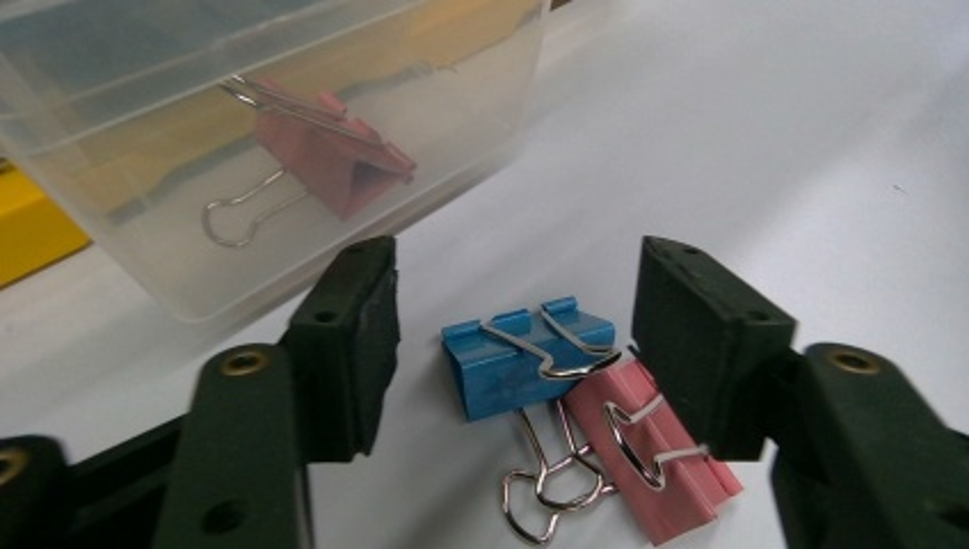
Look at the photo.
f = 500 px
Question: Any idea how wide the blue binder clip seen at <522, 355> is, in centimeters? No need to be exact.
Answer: around 3cm

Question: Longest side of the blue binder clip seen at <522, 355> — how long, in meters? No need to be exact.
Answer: around 0.04m

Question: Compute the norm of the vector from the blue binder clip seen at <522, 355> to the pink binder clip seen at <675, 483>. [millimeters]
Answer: around 46mm

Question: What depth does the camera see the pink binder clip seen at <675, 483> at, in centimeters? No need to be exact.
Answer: around 11cm

